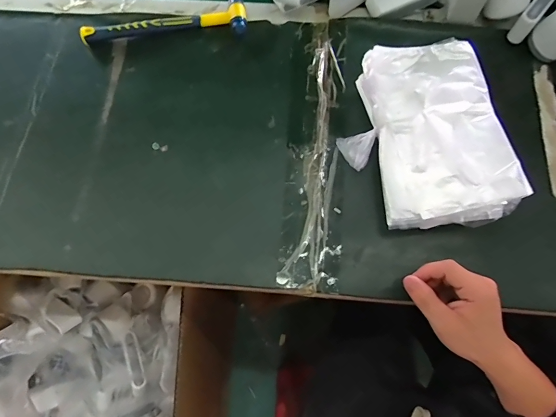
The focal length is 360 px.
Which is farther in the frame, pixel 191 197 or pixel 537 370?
pixel 191 197

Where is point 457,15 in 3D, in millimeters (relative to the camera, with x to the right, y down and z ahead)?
(264, -284, 526)

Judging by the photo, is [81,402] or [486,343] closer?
[486,343]

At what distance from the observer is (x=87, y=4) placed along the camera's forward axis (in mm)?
581

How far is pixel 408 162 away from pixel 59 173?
18.05 inches

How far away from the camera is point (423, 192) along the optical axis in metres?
0.413

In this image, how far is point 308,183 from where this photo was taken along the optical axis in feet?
1.535

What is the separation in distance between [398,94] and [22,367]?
21.98 inches

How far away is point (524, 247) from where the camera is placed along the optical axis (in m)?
0.651

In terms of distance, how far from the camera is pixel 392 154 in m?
0.424

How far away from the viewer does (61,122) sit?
516 millimetres

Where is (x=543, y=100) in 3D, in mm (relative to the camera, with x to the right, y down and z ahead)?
(369, -150, 495)

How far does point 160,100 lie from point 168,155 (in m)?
0.078

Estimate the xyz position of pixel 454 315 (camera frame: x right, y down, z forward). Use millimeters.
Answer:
(179, 108, 361)

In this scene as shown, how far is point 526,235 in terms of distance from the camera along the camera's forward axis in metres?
0.636

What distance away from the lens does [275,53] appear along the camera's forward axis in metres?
0.535

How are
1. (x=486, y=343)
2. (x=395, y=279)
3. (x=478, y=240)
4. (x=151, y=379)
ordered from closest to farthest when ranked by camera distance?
(x=486, y=343) → (x=395, y=279) → (x=151, y=379) → (x=478, y=240)

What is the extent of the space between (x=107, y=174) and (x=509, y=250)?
2.330 feet

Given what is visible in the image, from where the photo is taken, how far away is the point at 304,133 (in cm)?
49.4

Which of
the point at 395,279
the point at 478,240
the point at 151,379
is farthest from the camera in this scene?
the point at 478,240

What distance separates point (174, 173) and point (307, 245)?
0.752 ft

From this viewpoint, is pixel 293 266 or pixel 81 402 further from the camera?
pixel 81 402

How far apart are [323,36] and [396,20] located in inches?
4.28
